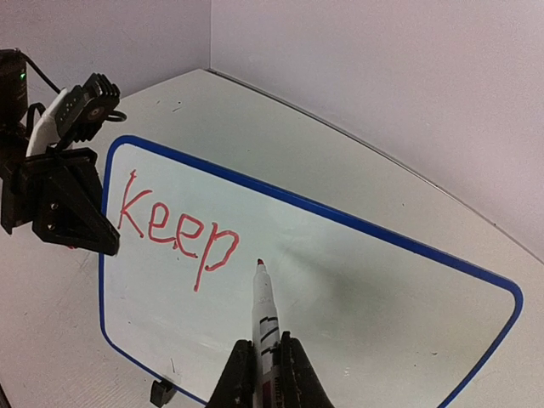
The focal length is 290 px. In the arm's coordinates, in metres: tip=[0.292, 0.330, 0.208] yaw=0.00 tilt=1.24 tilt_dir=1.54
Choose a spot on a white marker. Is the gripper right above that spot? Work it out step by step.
White marker: at (267, 397)
Going straight down, the gripper lands at: (272, 351)
Gap right in the picture ≈ -0.004 m
Gap up in the picture ≈ -0.019 m
Picture right, in the arm's axes = (cos(yaw), sin(yaw)) = (cos(0.00), sin(0.00)) = (1.000, 0.000)
Picture up, in the arm's axes = (-sin(yaw), cos(yaw)) = (0.000, 1.000)
Move = gap right × picture right + gap up × picture up = -0.004 × (1.000, 0.000) + (-0.019) × (0.000, 1.000) = (-0.004, -0.019) m
Target = tip + move = (0.292, 0.330) + (-0.004, -0.019) = (0.288, 0.311) m
Distance to move = √((-0.004)² + (-0.019)²) = 0.019 m
Lined up (within 0.02 m)? 0.019 < 0.02, so yes
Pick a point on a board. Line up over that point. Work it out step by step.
Board: at (392, 316)
Going straight down, the gripper lands at: (272, 351)
Gap right in the picture ≈ 0.076 m
Gap up in the picture ≈ 0.031 m
Picture right, in the arm's axes = (cos(yaw), sin(yaw)) = (cos(0.00), sin(0.00)) = (1.000, 0.000)
Picture up, in the arm's axes = (-sin(yaw), cos(yaw)) = (0.000, 1.000)
Move = gap right × picture right + gap up × picture up = 0.076 × (1.000, 0.000) + 0.031 × (0.000, 1.000) = (0.076, 0.031) m
Target = tip + move = (0.292, 0.330) + (0.076, 0.031) = (0.368, 0.361) m
Distance to move = √(0.076² + 0.031²) = 0.082 m
Lined up before the move (within 0.02 m)? 0.082 ≥ 0.02, so no
